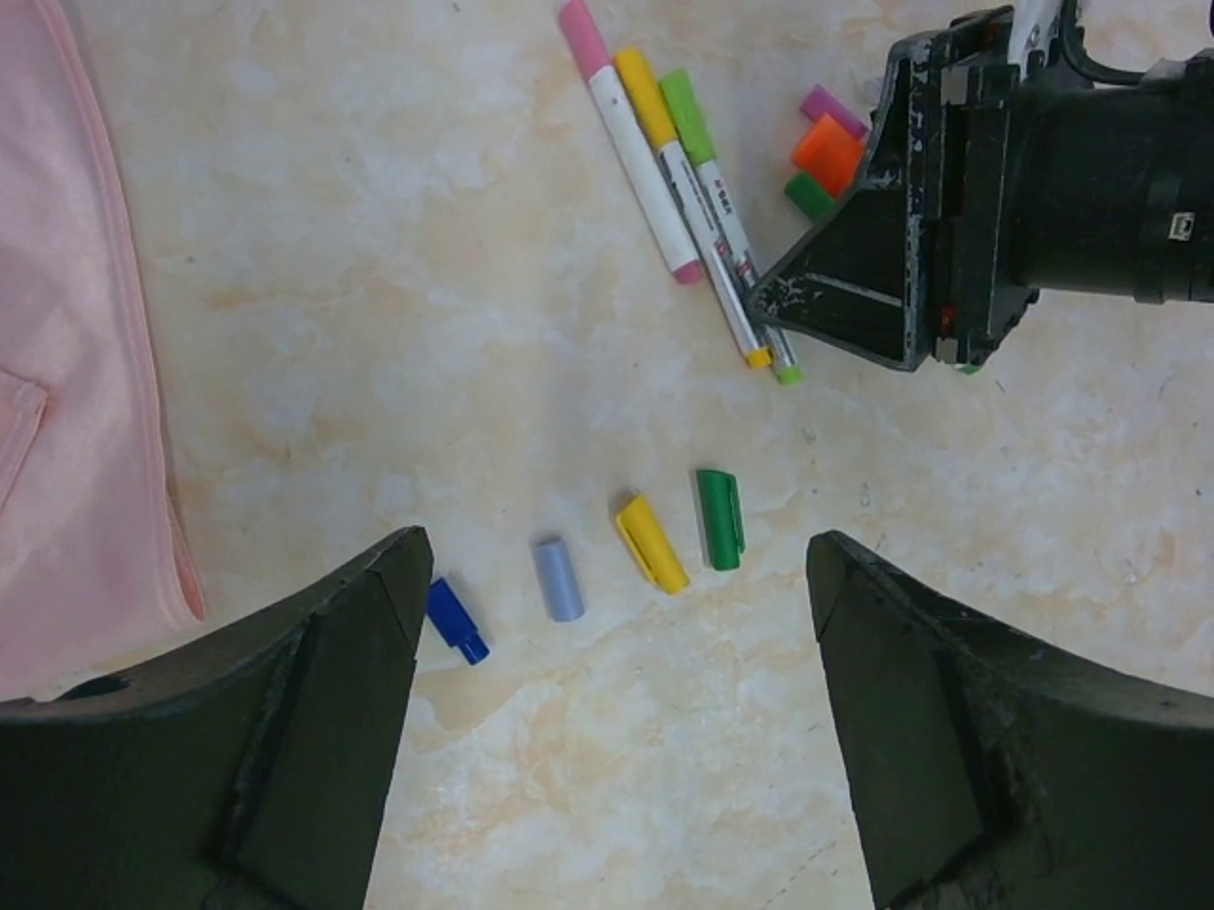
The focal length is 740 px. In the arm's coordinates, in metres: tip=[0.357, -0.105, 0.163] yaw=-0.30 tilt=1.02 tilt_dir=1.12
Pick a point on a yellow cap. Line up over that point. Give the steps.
Yellow cap: at (642, 531)
Where the gripper would land: (538, 551)
Error right in the picture ≈ 0.041 m
Error up in the picture ≈ 0.007 m
Picture right, in the arm's axes = (cos(yaw), sin(yaw)) = (cos(-0.30), sin(-0.30)) = (0.955, -0.296)
Picture up, in the arm's axes = (-sin(yaw), cos(yaw)) = (0.296, 0.955)
Move = error right · picture right + error up · picture up = 0.041 · (0.955, -0.296) + 0.007 · (0.296, 0.955) = (0.041, -0.005) m
Goal = tip + move = (0.357, -0.105) + (0.041, -0.005) = (0.398, -0.110) m
Length of the move = √(0.041² + (-0.005)²) = 0.041 m
Lined up to begin with (within 0.02 m)? 0.041 ≥ 0.02, so no
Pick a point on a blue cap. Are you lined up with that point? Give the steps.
Blue cap: at (554, 564)
Where the gripper would land: (538, 551)
Error right in the picture ≈ 0.006 m
Error up in the picture ≈ -0.006 m
Picture right, in the arm's axes = (cos(yaw), sin(yaw)) = (cos(-0.30), sin(-0.30)) = (0.955, -0.296)
Picture up, in the arm's axes = (-sin(yaw), cos(yaw)) = (0.296, 0.955)
Move = error right · picture right + error up · picture up = 0.006 · (0.955, -0.296) + (-0.006) · (0.296, 0.955) = (0.004, -0.008) m
Goal = tip + move = (0.357, -0.105) + (0.004, -0.008) = (0.361, -0.113) m
Length of the move = √(0.004² + (-0.008)²) = 0.009 m
Lined up (within 0.02 m)? 0.009 < 0.02, so yes
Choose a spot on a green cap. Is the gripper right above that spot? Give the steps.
Green cap: at (676, 84)
Where the gripper would land: (538, 551)
Error right in the picture ≈ 0.052 m
Error up in the picture ≈ 0.193 m
Picture right, in the arm's axes = (cos(yaw), sin(yaw)) = (cos(-0.30), sin(-0.30)) = (0.955, -0.296)
Picture up, in the arm's axes = (-sin(yaw), cos(yaw)) = (0.296, 0.955)
Move = error right · picture right + error up · picture up = 0.052 · (0.955, -0.296) + 0.193 · (0.296, 0.955) = (0.107, 0.169) m
Goal = tip + move = (0.357, -0.105) + (0.107, 0.169) = (0.464, 0.064) m
Length of the move = √(0.107² + 0.169²) = 0.200 m
Lined up (within 0.02 m)? 0.200 ≥ 0.02, so no
